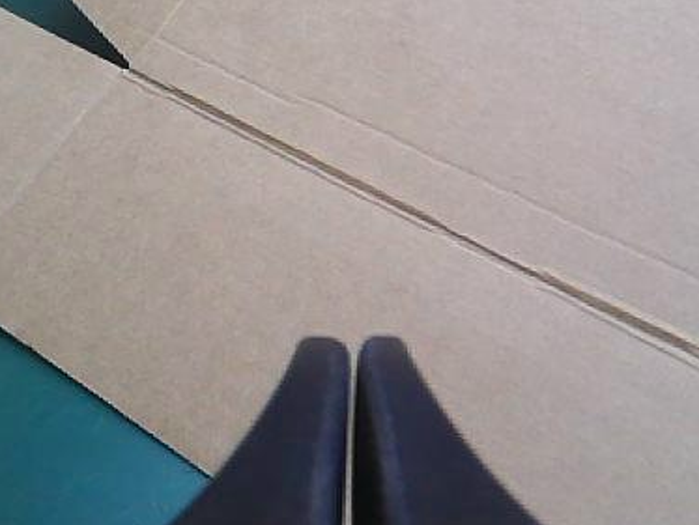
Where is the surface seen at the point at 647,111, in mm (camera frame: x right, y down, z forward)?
(94, -48, 291)

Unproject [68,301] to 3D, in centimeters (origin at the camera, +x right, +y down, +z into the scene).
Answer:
(-9.1, 1.2, 30.3)

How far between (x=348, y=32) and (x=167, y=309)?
115 mm

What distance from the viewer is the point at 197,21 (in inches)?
13.26

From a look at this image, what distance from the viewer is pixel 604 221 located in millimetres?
281

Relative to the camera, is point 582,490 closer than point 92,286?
Yes

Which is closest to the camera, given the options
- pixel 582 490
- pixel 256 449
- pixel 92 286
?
pixel 256 449

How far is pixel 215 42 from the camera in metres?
0.331

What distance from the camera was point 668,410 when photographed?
261 millimetres

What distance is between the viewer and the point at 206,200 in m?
0.308

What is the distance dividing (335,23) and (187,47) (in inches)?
2.20

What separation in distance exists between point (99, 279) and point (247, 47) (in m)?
0.097

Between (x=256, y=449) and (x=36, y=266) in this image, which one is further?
(x=36, y=266)

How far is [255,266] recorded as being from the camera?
0.296 meters

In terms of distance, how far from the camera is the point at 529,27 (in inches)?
12.17

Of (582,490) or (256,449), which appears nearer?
(256,449)

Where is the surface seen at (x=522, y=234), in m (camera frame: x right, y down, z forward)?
(0.053, -0.009, 0.283)

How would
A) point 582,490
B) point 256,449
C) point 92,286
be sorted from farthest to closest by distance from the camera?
point 92,286 > point 582,490 > point 256,449

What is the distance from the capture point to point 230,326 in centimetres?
29.0

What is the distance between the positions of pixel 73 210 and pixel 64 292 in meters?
0.030

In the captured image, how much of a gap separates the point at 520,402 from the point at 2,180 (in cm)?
19.1

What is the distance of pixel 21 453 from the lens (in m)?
0.276

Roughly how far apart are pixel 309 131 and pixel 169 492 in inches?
4.79
